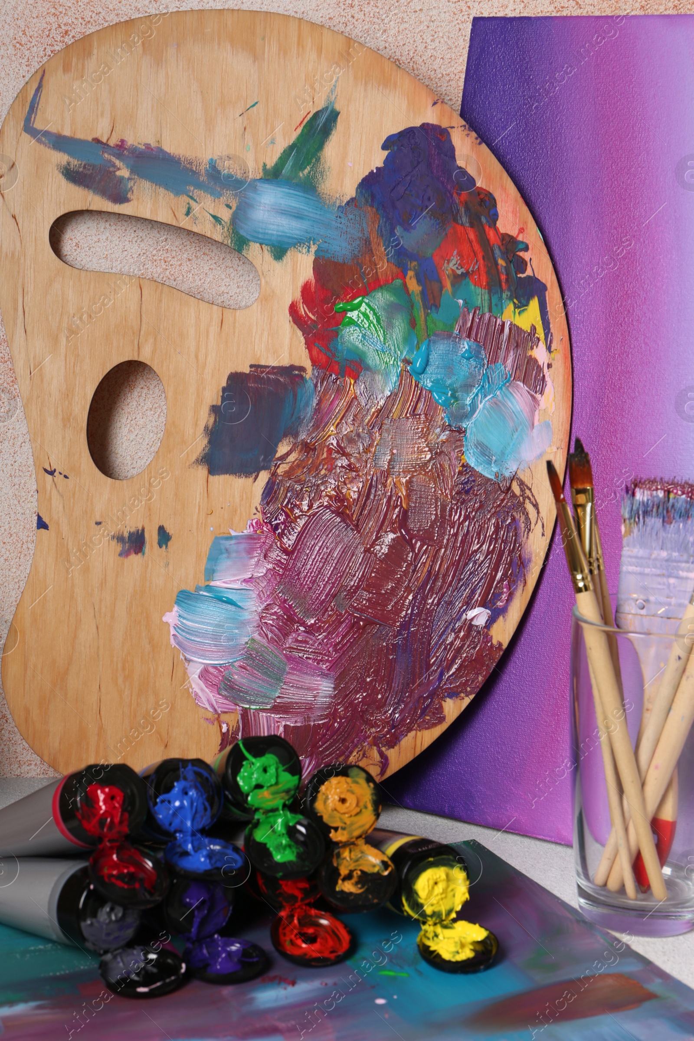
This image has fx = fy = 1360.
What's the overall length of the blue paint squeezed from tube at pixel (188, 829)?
About 4.6 centimeters.
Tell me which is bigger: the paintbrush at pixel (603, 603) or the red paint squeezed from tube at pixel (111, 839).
my pick is the paintbrush
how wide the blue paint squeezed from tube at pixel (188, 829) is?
Somewhere near 2.3 centimeters.
